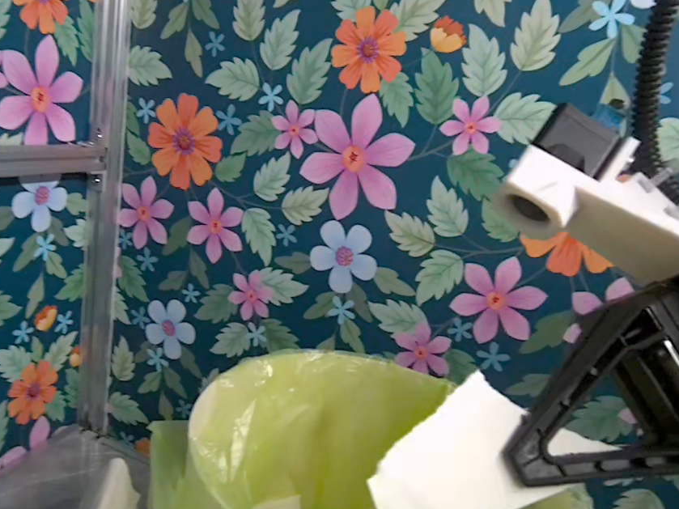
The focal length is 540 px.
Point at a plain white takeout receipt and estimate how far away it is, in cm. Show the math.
Location: (446, 489)
Edges: (373, 498), (509, 437)
Span in pixels = sqrt((509 - 373)^2 + (498 - 437)^2) = 149 px
True span: about 6.1 cm
Depth = focal length * true span / span in pixels = 540 * 6.1 / 149 = 22.1 cm
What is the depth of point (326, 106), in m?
0.678
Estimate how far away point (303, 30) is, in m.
0.672
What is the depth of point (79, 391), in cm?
86.0
